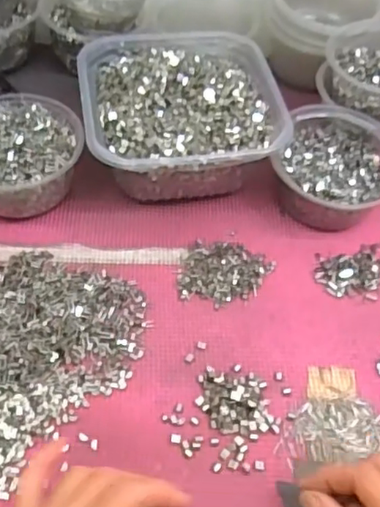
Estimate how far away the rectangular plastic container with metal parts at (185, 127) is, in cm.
55.4
